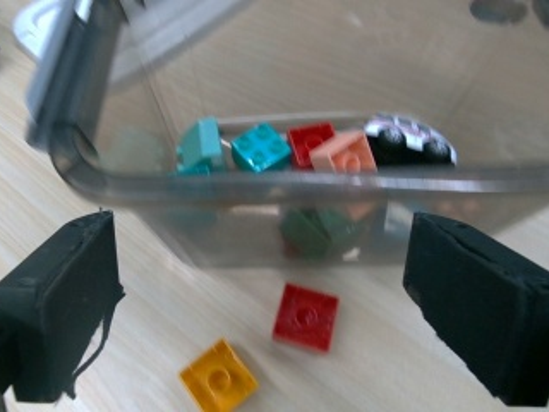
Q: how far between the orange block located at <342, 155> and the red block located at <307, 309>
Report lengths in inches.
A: Close to 3.9 inches.
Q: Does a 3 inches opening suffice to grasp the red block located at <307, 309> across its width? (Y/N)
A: Y
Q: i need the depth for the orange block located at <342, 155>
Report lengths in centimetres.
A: I'd estimate 23.7 centimetres.
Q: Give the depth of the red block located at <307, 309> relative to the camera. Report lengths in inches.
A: Approximately 8.4 inches.
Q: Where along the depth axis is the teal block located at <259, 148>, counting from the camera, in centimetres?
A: Approximately 26.5 centimetres.
